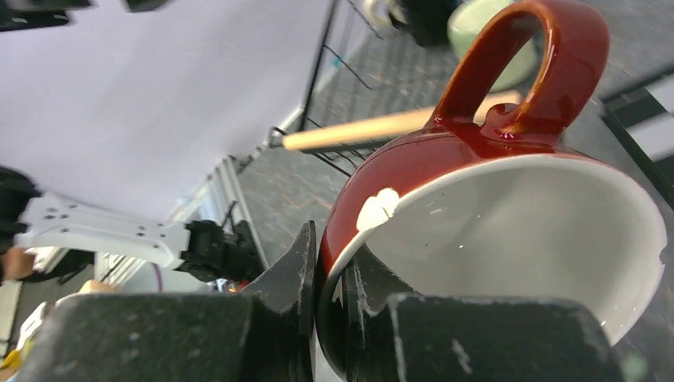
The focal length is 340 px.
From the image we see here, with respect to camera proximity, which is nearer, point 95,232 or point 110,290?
point 95,232

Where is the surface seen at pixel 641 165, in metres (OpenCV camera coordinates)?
(0.319, -0.027, 0.355)

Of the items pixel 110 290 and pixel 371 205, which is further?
pixel 110 290

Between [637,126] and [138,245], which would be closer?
[637,126]

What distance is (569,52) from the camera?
0.091 m

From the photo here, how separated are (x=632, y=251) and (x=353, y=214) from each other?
0.329ft

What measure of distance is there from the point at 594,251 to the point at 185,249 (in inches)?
20.08

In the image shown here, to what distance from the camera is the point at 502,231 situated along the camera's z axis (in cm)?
16.2

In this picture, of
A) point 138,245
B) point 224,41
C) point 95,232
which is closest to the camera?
point 95,232

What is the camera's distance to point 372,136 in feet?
1.067

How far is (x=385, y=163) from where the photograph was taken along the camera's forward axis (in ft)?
0.373

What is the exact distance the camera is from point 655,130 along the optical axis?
0.335 meters

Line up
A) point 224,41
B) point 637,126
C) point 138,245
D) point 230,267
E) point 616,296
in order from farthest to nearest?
point 224,41 > point 230,267 > point 138,245 > point 637,126 > point 616,296

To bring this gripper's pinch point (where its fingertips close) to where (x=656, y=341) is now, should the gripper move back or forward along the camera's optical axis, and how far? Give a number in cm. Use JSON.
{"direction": "forward", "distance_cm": 15.8}

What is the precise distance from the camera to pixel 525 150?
9.4 centimetres

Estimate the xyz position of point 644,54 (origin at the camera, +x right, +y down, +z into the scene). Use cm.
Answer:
(36.2, -16.1, 39.9)

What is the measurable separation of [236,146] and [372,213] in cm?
79.2

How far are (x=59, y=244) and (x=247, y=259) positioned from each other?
0.274 m

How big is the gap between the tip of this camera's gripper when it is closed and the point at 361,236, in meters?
0.054

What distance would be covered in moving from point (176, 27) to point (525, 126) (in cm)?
68.0

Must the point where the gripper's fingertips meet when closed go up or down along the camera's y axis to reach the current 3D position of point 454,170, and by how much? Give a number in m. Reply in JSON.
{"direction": "up", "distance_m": 0.023}

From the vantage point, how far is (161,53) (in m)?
0.635

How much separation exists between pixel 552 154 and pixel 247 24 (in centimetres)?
69.3

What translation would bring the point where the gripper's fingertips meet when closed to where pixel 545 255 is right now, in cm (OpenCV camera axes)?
(9.4, 1.1, 0.1)

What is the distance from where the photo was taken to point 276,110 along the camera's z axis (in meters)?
0.820

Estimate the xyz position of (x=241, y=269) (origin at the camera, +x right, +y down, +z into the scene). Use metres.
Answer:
(-0.166, 0.136, 0.606)

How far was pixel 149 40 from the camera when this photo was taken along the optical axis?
0.612 meters
